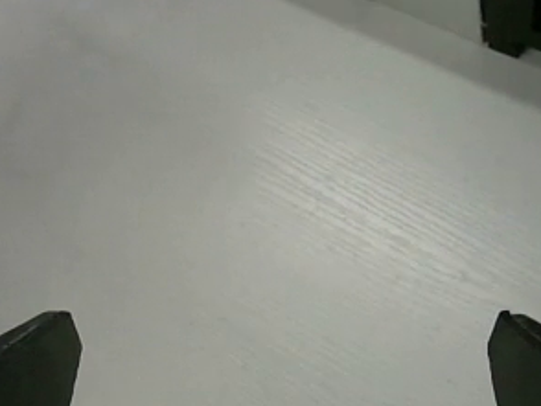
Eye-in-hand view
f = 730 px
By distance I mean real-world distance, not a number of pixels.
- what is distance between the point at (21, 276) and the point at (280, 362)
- 193 millimeters
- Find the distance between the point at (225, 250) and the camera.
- 448 millimeters
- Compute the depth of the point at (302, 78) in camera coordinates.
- 481 millimeters
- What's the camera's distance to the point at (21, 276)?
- 486 millimeters
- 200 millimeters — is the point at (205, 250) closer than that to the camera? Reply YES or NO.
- NO
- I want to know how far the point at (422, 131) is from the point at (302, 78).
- 90 millimeters
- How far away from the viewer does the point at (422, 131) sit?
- 441 millimeters
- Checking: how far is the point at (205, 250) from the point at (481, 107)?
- 189 millimeters
